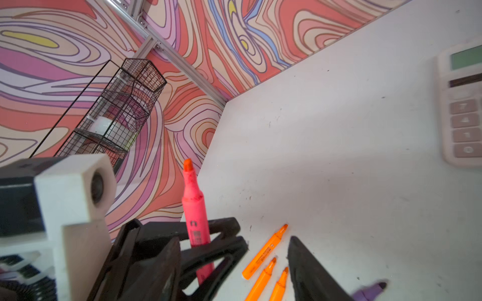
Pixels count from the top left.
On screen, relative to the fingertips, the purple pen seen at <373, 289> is lower.
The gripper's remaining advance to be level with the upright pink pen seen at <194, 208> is 2.2 centimetres.
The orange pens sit 24.4 centimetres from the gripper's fingertips.
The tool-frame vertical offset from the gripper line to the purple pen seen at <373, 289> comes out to 12.7 centimetres down.
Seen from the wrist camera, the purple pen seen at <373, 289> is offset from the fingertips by 16.1 centimetres right.
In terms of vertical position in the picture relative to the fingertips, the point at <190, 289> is further down.
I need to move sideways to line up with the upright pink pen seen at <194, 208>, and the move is 2.3 centimetres left.
